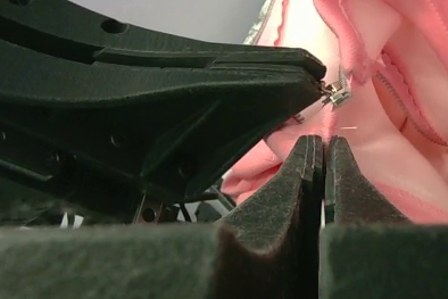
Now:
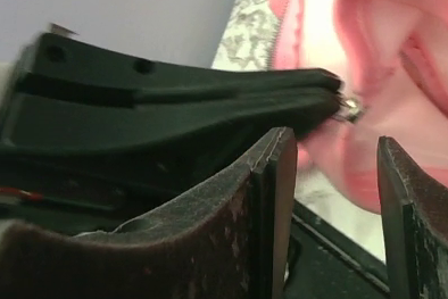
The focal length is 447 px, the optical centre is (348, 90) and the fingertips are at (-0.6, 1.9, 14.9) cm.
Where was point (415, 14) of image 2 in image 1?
[394, 17]
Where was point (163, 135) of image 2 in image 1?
[115, 96]
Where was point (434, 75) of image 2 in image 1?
[412, 94]
